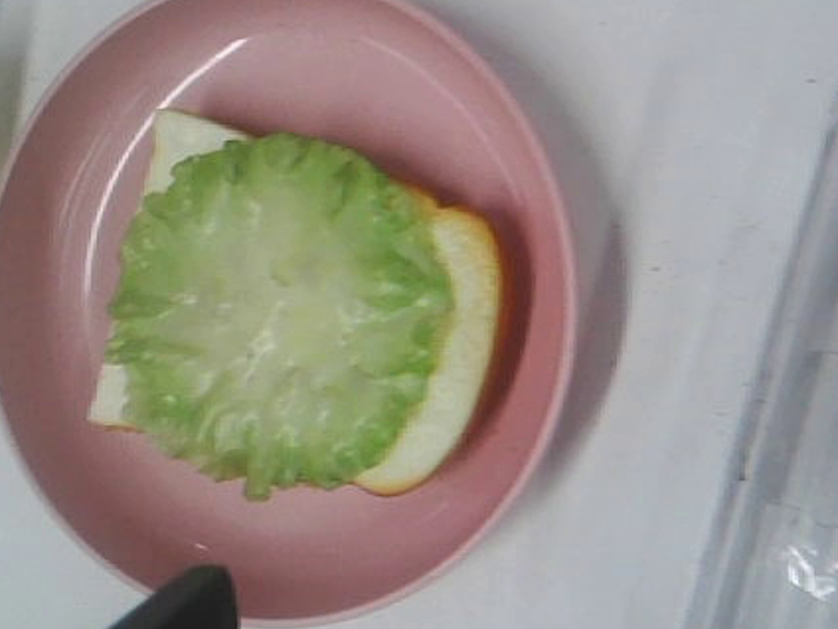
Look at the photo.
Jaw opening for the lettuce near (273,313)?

113 millimetres

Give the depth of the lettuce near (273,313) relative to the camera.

318 millimetres

